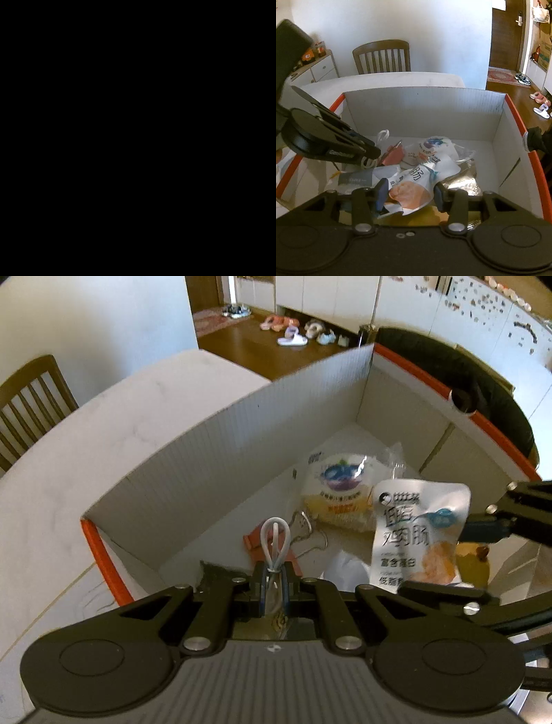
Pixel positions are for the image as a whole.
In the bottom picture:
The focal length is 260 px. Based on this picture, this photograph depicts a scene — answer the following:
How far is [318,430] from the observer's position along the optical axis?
0.242 m

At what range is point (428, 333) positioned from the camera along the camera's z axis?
44.82 inches

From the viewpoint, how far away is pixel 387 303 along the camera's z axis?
1193 mm

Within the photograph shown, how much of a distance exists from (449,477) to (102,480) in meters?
0.388

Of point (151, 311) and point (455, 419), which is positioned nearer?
point (455, 419)

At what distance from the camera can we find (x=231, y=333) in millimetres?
1911

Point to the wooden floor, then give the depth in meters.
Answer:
[259,346], 1.773 meters

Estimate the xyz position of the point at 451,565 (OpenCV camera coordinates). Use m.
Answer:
(0.114, 0.040, 0.134)

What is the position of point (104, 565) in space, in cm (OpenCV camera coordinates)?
(-8.5, 3.0, 10.4)

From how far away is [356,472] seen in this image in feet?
0.605

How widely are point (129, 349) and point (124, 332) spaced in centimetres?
8.9

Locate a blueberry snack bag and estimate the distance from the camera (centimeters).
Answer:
(340, 487), 18.6 centimeters

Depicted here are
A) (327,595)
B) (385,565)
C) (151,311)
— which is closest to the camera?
(327,595)

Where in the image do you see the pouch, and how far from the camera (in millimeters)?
(414, 534), 146 millimeters

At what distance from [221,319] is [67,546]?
2676 mm

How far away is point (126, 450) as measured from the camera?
0.905 feet

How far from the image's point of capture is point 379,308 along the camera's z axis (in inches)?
49.72

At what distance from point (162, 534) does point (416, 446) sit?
253mm

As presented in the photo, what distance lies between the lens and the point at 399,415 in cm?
23.1

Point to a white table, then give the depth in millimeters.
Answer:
(114, 427), 296 millimeters

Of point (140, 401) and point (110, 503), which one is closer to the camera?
point (110, 503)

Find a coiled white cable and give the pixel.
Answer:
(275, 543)
